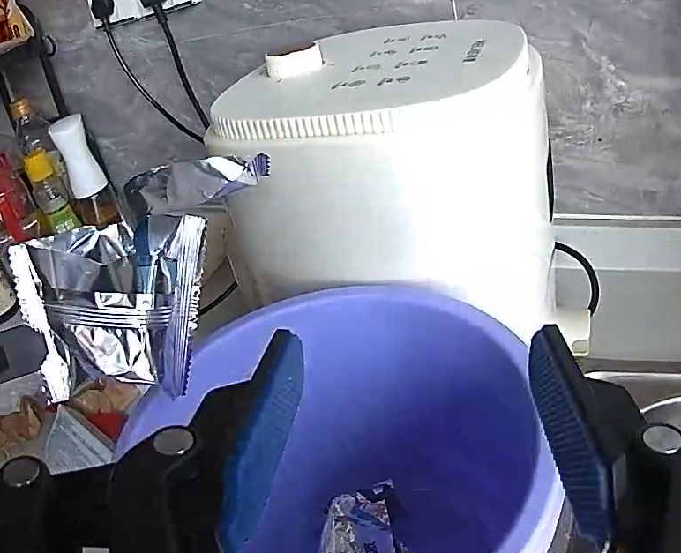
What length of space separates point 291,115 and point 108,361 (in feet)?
0.50

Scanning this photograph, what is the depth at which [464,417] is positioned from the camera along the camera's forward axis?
280 mm

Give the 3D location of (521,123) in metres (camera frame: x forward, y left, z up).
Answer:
(0.257, -0.092, 0.077)

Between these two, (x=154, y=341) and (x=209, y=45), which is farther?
(x=209, y=45)

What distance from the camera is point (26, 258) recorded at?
0.584ft

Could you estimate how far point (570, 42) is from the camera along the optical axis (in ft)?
1.26

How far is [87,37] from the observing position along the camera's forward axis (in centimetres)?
59.1

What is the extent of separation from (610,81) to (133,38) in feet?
1.70

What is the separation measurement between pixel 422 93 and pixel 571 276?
0.27 meters

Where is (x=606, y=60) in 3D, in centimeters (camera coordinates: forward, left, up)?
(37.9, -21.6, 17.3)

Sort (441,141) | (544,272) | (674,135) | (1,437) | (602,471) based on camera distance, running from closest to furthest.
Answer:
(602,471), (441,141), (544,272), (674,135), (1,437)

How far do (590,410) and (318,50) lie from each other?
30.5cm

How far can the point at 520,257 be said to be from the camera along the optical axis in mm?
294

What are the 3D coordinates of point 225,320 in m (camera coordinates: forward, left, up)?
(0.566, 0.122, -0.048)

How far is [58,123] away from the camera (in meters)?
0.62

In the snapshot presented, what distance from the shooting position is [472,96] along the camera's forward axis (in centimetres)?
23.9

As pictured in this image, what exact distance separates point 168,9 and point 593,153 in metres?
0.46

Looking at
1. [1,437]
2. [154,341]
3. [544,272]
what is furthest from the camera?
[1,437]

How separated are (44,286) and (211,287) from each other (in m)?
0.43

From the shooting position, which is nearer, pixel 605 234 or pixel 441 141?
pixel 441 141

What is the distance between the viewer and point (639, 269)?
0.47 meters

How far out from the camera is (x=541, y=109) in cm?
28.4

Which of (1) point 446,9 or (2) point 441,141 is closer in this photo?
(2) point 441,141
